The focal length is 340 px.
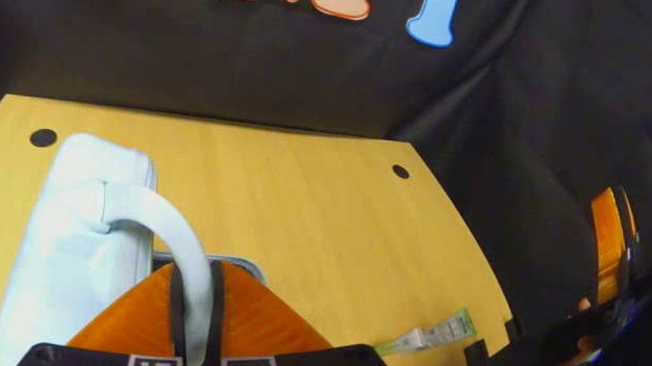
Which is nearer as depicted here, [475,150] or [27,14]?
[27,14]

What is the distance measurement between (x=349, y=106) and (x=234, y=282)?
705 millimetres

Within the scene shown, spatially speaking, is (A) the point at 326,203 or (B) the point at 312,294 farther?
(A) the point at 326,203

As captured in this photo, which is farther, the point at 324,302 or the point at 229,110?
the point at 229,110

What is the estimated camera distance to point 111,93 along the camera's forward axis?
0.53m

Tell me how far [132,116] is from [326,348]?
2.101 feet

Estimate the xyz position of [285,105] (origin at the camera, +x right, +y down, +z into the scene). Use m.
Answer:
(-0.084, -0.192, 0.709)

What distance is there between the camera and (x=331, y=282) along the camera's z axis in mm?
518

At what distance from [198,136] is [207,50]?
7.74 inches

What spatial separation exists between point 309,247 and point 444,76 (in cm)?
60.8

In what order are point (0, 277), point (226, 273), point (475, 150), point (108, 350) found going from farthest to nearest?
point (475, 150) > point (0, 277) > point (226, 273) > point (108, 350)

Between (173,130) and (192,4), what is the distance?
0.932 feet

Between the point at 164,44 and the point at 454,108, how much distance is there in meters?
0.79

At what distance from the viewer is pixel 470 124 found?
95.4 centimetres

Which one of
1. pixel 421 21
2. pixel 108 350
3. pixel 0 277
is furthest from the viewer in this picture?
pixel 421 21

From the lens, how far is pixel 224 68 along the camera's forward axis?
22.58 inches

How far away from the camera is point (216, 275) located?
130 mm

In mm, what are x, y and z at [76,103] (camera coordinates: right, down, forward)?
(-492, -174, 511)

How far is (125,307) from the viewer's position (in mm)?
95

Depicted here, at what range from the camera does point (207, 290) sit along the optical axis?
12.3 centimetres

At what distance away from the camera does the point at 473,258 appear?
73.1cm

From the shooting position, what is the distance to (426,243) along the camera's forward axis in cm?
69.0

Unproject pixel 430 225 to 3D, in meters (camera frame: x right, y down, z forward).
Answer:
(0.246, 0.113, 0.742)
